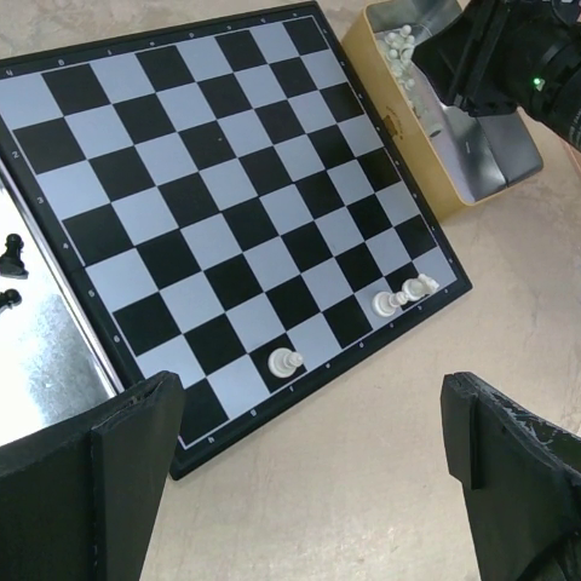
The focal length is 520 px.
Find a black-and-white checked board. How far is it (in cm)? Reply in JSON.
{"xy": [218, 188], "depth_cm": 36.6}
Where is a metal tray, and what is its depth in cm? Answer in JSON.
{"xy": [40, 378], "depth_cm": 30.6}
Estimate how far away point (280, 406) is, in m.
0.352
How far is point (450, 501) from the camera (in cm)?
41.2
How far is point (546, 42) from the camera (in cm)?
32.9
